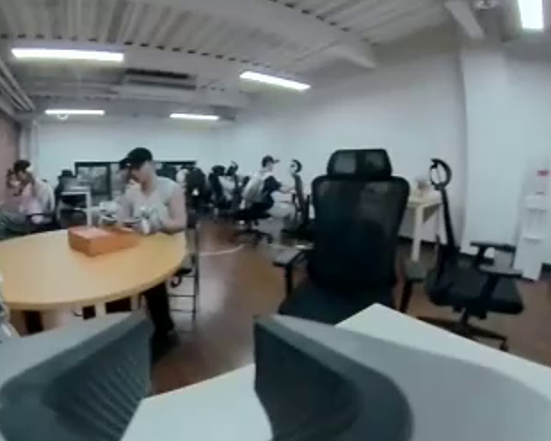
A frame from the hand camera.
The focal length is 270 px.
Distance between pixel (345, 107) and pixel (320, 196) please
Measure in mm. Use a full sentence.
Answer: A straight line from pixel (345, 107) to pixel (320, 196) would be 3782mm long.
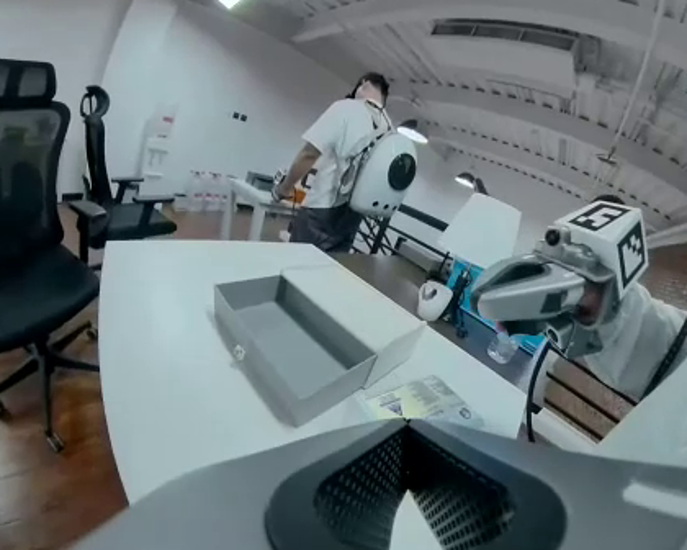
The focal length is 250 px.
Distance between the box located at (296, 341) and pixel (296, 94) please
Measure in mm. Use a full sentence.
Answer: A straight line from the box located at (296, 341) to pixel (296, 94) would be 4933mm long.
